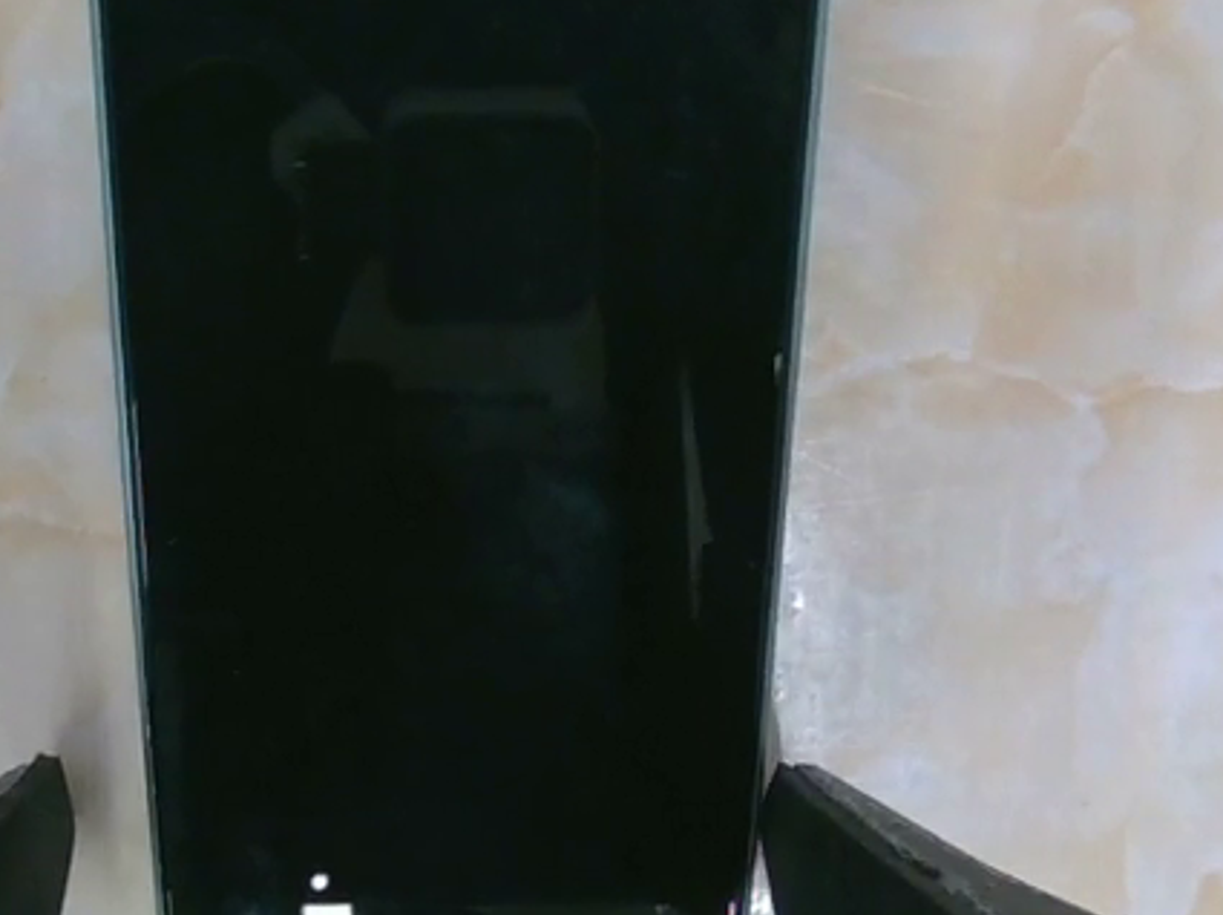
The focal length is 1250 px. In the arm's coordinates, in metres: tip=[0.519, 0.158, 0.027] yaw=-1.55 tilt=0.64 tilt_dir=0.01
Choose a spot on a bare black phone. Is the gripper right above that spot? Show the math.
Bare black phone: at (453, 496)
Spot straight below the gripper: (416, 789)
Error right in the image ≈ 0.004 m
Error up in the image ≈ 0.036 m
Image right, in the arm's axes = (cos(yaw), sin(yaw)) = (cos(-1.55), sin(-1.55)) = (0.021, -1.000)
Image up, in the arm's axes = (-sin(yaw), cos(yaw)) = (1.000, 0.021)
Move = error right · image right + error up · image up = 0.004 · (0.021, -1.000) + 0.036 · (1.000, 0.021) = (0.036, -0.003) m
Goal = tip + move = (0.519, 0.158) + (0.036, -0.003) = (0.555, 0.155) m
Distance to move = √(0.036² + (-0.003)²) = 0.036 m
Lined up (within 0.02 m)? 0.036 ≥ 0.02, so no
